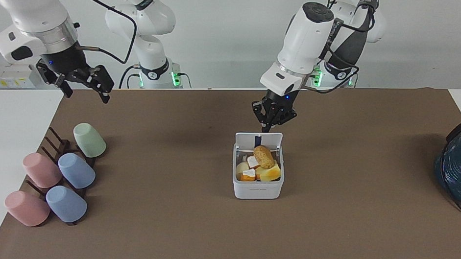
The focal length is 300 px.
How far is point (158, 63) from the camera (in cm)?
124.7
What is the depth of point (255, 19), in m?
1.676
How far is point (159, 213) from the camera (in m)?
0.922
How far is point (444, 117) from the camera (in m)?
1.179
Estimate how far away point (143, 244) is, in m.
0.866
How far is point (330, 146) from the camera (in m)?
1.085
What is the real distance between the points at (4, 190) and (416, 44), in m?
2.157
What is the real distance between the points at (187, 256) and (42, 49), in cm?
60.4
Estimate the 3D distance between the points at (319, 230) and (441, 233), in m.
0.369
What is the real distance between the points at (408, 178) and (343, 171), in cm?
21.7
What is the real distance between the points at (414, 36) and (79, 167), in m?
1.905
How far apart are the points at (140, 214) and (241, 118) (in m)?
0.495
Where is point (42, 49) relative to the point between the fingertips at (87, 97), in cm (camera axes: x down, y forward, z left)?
-5.7, -17.8, -1.5
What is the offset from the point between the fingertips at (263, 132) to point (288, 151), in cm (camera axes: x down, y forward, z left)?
5.6, 21.7, -9.9
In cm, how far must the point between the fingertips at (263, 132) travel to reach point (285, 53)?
25.5
